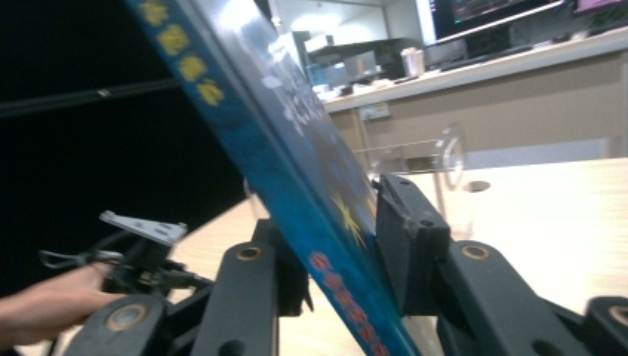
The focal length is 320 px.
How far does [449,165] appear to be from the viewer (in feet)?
1.05

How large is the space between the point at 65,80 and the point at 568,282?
1468mm

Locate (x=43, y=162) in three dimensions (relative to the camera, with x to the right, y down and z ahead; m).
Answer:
(-0.901, -0.057, 1.068)

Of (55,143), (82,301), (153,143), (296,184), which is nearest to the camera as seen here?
(296,184)

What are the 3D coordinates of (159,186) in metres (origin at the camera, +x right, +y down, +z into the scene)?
(-0.679, 0.030, 1.418)

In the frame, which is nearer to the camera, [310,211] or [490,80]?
[310,211]

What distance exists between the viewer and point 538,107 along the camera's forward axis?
1.40m

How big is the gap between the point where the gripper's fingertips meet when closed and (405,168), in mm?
295

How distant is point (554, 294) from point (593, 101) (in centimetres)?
143.6

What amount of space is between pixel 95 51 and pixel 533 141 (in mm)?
1883

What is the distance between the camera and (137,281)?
331 mm

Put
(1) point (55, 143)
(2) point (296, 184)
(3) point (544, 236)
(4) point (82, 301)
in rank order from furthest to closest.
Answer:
(1) point (55, 143) > (3) point (544, 236) > (4) point (82, 301) > (2) point (296, 184)

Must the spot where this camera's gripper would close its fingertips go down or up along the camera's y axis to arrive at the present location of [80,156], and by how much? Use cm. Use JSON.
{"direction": "up", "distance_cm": 9.2}

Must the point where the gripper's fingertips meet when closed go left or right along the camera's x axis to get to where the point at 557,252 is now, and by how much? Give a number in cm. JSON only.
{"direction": "right", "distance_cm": 25.2}

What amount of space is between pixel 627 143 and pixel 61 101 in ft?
7.12

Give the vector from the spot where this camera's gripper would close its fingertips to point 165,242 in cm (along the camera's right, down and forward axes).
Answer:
(-16.5, 5.8, 22.6)

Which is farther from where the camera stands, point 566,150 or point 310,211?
point 566,150

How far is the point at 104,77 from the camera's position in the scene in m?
1.25

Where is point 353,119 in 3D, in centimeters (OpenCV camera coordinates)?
(23.0, -34.0, 182.9)

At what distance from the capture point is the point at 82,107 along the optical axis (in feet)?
3.87

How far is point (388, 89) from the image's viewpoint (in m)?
1.68

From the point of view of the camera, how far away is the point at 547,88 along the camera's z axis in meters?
1.36

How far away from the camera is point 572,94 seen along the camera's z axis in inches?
52.34

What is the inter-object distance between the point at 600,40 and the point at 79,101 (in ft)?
6.47

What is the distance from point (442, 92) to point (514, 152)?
0.44m

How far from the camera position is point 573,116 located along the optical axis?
53.16 inches

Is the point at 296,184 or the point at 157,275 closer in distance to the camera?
the point at 296,184
